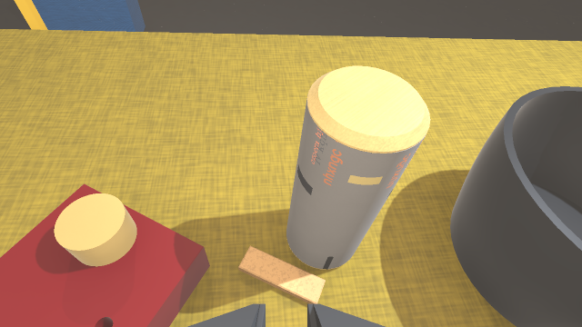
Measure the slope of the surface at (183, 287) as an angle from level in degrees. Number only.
90
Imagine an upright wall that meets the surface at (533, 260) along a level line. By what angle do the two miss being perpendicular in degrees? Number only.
84
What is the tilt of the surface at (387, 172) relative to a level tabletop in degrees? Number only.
90
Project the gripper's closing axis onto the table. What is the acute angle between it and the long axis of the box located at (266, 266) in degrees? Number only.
24
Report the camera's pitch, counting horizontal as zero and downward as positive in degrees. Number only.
51
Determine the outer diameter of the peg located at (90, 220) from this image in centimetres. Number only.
3
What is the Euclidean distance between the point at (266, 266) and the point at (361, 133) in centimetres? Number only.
13
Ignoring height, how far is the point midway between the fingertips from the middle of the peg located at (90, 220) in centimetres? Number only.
12
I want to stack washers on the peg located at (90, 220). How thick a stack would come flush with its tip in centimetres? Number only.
2
